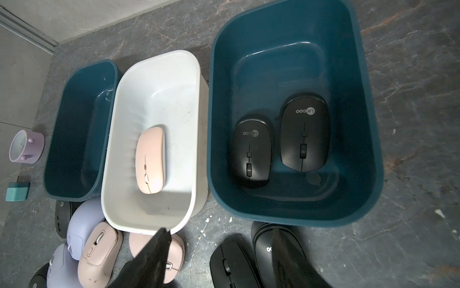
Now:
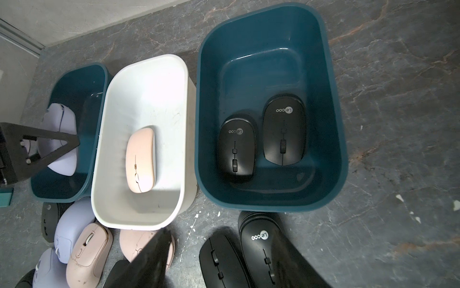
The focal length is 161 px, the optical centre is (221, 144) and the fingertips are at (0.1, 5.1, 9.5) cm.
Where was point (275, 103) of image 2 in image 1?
[295, 103]
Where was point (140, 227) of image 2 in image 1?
[149, 232]
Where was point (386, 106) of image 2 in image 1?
[425, 108]
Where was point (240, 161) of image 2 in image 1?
[254, 165]
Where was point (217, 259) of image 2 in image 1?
[229, 268]
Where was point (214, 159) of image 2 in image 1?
[226, 163]
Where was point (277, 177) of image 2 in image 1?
[295, 184]
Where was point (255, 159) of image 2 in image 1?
[271, 164]
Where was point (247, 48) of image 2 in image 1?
[264, 42]
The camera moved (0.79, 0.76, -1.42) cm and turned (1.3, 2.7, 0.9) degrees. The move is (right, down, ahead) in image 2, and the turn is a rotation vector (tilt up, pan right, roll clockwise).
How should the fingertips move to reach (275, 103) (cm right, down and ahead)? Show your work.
In image 1: (295, 103)
Lens distortion: small
Corrected for the turn = (295, 103) rotated by (-1.3, -2.7, -0.9) degrees = (285, 107)
Parallax in x = 285 − 275 = 10 px
Pixels from centre = 285 − 221 = 64 px
Depth = (focal length × move right − pixels from centre × move ahead) ÷ parallax = (161 × 0.79 − 64 × (-1.42)) ÷ 10 = (127.19 − (-90.88)) ÷ 10 = 218.07 ÷ 10 = 21.8 cm
Right of the camera ≈ 7.4 cm
Down from the camera ≈ -5.1 cm
Offset = (right, down, depth) − fingertips = (7.4, -5.1, 21.8) − (0.1, 5.1, 9.5) = (7.3, -10.2, 12.3) cm
Between the fingers? no
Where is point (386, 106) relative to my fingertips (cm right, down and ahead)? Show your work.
In image 1: (425, 108)
Lens distortion: small
Corrected for the turn = (425, 108) rotated by (-1.3, -2.7, -0.9) degrees = (405, 111)
Parallax in x = 405 − 386 = 19 px
Pixels from centre = 405 − 221 = 184 px
Depth = (focal length × move right − pixels from centre × move ahead) ÷ parallax = (161 × 0.79 − 184 × (-1.42)) ÷ 19 = (127.19 − (-261.28)) ÷ 19 = 388.47 ÷ 19 = 20.4 cm
Right of the camera ≈ 20.9 cm
Down from the camera ≈ -4.4 cm
Offset = (right, down, depth) − fingertips = (20.9, -4.4, 20.4) − (0.1, 5.1, 9.5) = (20.8, -9.5, 10.9) cm
Between the fingers? no
